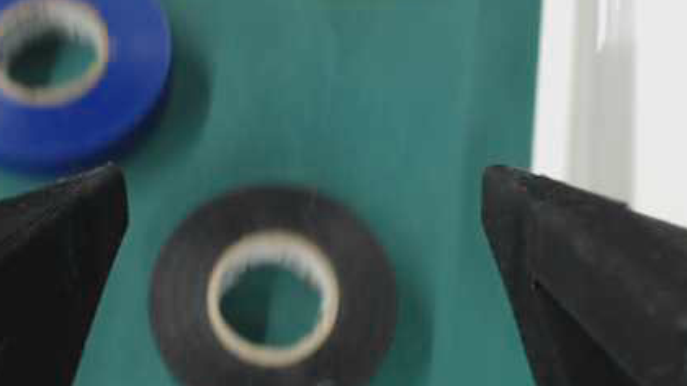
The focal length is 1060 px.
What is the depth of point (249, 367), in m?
0.289
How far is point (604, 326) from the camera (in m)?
0.106
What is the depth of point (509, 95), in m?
0.349
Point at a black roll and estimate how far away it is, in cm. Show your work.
Pixel: (188, 306)
Opposite edges: (149, 306), (396, 306)
Apparent size = 396 − 149 = 247 px
True size ≈ 6.9 cm
Depth = focal length × true size ÷ apparent size = 1060 × 6.9 ÷ 247 = 29.6 cm
